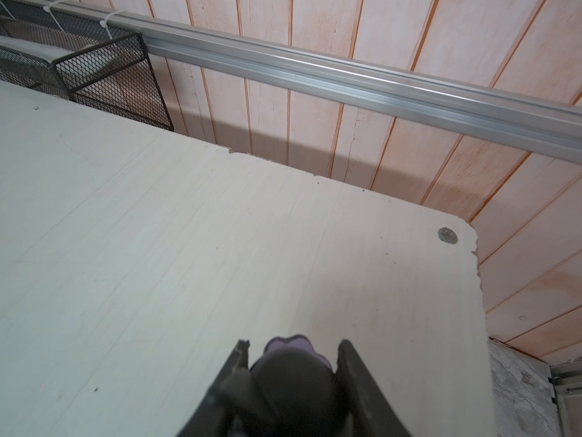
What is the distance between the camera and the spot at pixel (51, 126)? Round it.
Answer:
Approximately 24 cm
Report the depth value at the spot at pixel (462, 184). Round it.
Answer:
Approximately 31 cm
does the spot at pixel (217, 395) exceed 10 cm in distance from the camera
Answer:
No
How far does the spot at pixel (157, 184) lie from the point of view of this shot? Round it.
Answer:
Approximately 19 cm
